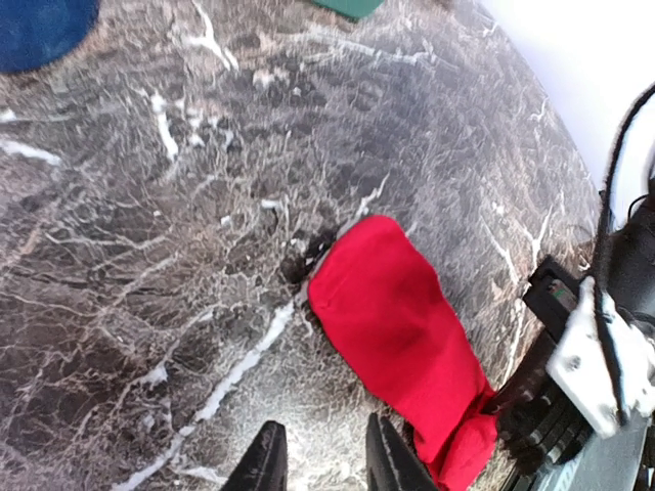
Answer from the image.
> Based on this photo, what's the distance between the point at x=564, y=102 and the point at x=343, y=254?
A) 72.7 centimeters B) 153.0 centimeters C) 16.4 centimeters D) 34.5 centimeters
A)
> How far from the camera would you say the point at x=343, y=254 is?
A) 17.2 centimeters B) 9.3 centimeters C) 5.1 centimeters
A)
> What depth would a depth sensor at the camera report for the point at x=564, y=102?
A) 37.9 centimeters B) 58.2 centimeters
B)
